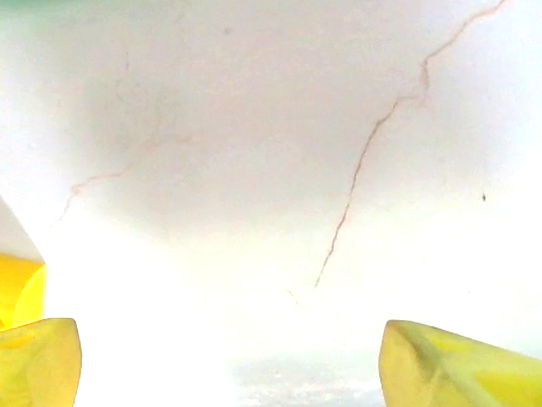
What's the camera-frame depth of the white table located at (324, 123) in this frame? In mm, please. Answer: 171
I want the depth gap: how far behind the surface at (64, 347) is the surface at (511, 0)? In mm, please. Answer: 73
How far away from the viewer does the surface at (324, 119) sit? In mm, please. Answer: 171
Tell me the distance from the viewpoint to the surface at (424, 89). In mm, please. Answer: 165
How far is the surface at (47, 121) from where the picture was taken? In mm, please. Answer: 186
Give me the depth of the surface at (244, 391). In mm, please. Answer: 188
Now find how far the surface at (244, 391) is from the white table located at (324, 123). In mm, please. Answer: 107
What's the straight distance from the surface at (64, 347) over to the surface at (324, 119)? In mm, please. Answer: 117
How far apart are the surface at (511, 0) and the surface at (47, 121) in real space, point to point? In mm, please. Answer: 176
